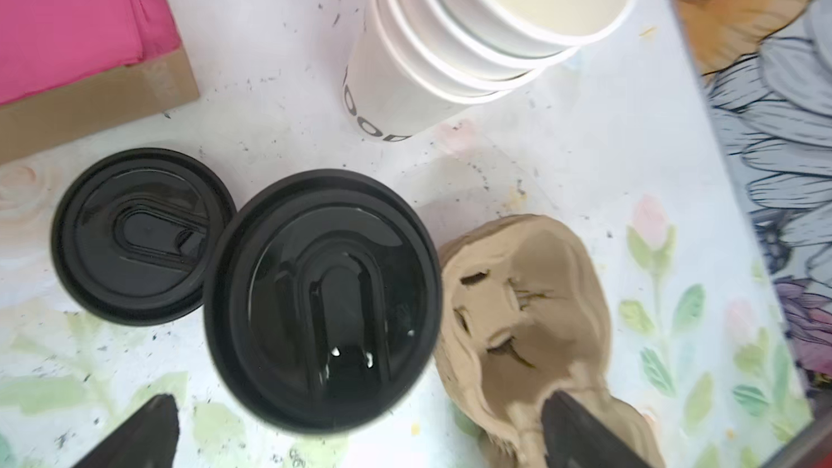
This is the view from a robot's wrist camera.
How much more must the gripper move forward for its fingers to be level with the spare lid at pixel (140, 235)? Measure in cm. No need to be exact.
10 cm in the pointing direction.
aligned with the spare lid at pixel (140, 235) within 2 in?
nope
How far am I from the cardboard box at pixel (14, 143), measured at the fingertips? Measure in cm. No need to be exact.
22 cm away.
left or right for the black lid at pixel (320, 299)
The black lid at pixel (320, 299)? left.
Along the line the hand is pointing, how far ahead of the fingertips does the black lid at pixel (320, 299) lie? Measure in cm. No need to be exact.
Looks like 4 cm.
